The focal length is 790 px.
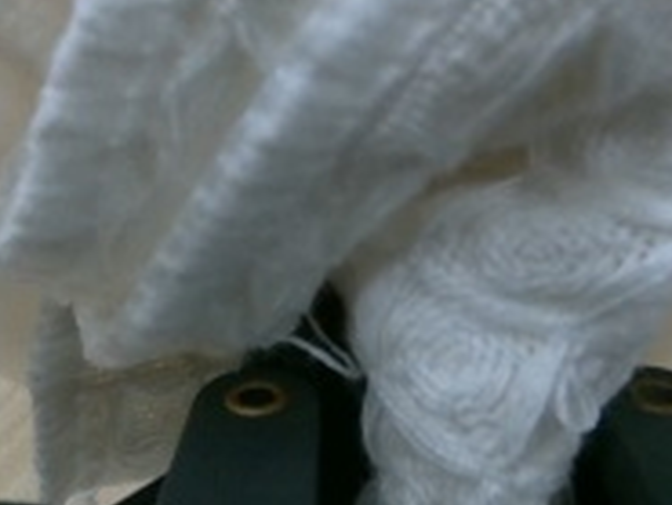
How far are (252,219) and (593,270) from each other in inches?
1.14

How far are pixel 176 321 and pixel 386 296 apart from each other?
0.068ft

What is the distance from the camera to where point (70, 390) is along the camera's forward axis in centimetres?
9.6

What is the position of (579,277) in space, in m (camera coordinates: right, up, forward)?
(0.020, -0.002, 0.066)

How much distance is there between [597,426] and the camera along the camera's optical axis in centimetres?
7.2

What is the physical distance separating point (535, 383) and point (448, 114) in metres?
0.02

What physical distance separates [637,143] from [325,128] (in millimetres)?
26

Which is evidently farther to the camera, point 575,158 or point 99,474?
point 99,474

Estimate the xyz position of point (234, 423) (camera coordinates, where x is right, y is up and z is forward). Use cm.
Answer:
(-0.9, -1.6, 7.3)

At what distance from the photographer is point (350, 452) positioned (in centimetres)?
7.9

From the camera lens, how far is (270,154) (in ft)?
0.21

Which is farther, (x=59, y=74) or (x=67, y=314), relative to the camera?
(x=67, y=314)

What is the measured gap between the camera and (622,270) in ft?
0.21

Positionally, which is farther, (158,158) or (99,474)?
(99,474)

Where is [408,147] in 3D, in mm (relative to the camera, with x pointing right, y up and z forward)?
(6, 9, 64)

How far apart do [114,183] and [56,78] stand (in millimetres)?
11

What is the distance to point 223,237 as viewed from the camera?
69 millimetres

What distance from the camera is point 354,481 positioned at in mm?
79

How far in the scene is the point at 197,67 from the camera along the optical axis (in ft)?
0.21

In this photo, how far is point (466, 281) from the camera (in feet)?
0.23
